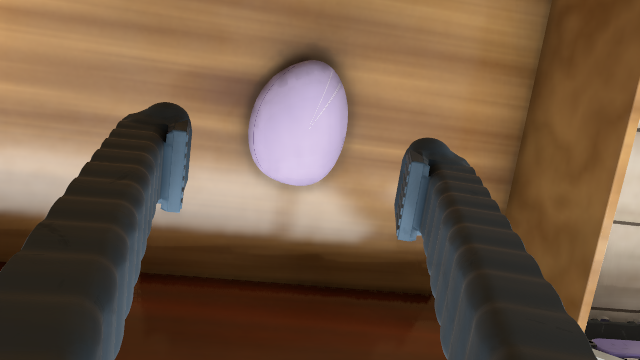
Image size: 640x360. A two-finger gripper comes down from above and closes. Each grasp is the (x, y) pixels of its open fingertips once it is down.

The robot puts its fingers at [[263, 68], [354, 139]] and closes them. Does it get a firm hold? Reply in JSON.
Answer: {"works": true}

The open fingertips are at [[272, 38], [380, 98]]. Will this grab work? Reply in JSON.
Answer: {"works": false, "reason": "slips"}

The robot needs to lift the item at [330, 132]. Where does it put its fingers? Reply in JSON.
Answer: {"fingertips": [[235, 107], [356, 131]]}

